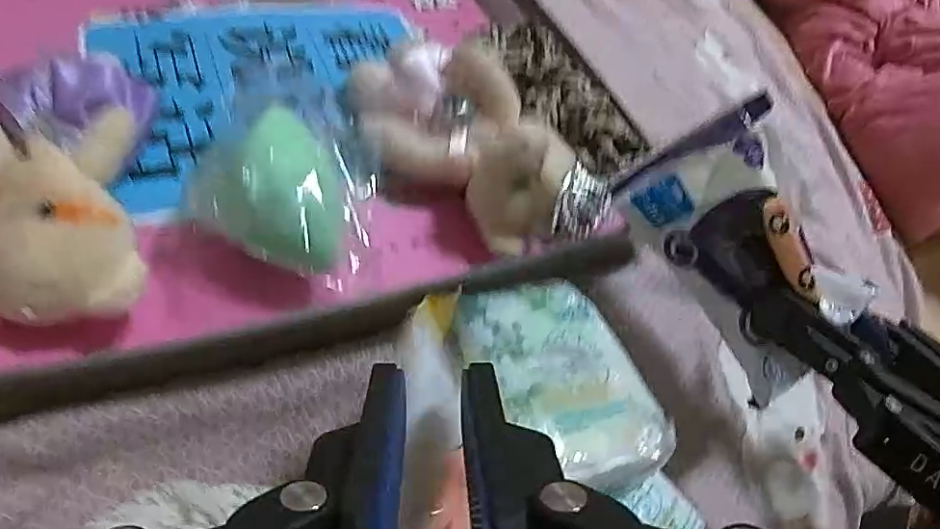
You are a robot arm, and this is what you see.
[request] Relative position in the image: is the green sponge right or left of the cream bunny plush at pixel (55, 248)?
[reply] right
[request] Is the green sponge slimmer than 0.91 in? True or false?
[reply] false
